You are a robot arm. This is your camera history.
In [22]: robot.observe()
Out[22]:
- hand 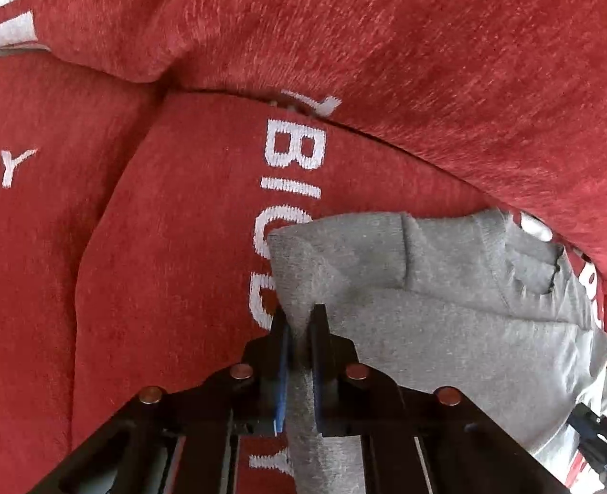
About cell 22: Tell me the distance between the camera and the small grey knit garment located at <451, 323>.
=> 5.8 inches
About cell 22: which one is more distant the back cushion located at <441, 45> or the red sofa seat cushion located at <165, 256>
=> the red sofa seat cushion
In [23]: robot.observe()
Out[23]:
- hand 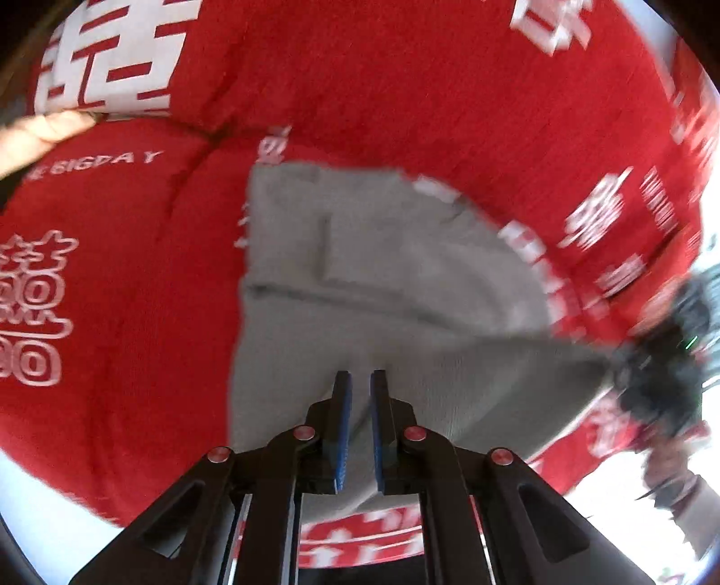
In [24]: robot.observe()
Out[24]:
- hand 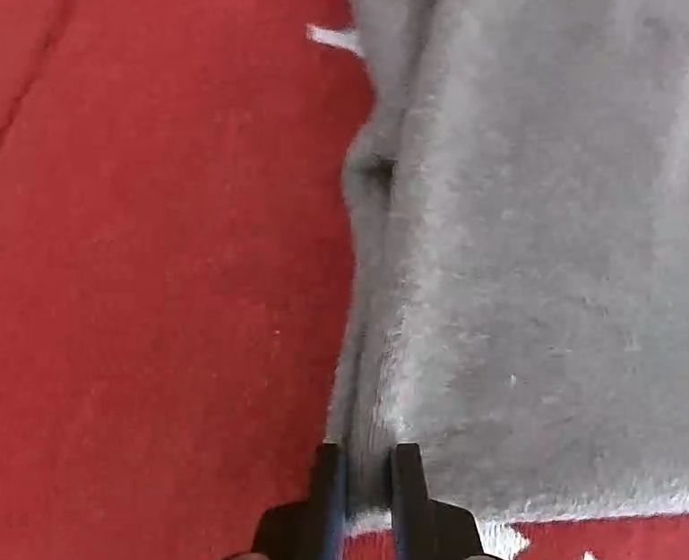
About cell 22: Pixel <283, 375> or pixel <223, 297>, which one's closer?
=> pixel <283, 375>
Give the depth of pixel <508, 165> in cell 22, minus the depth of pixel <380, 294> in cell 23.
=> -5.3 inches
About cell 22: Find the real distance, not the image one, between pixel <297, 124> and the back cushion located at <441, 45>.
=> 3.7 inches
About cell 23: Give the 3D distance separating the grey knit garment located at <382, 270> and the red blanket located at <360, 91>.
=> 9.5 inches
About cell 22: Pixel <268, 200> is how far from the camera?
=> 6.0 inches
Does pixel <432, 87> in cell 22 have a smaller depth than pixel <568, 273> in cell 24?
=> yes
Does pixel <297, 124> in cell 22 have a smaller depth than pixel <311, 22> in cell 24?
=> yes
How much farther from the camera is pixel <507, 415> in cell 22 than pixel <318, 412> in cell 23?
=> 2.6 inches
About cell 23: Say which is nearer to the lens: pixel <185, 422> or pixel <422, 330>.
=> pixel <185, 422>
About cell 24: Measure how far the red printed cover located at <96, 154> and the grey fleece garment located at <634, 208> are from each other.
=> 7.3 inches
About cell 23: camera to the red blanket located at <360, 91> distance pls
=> 10.9 inches
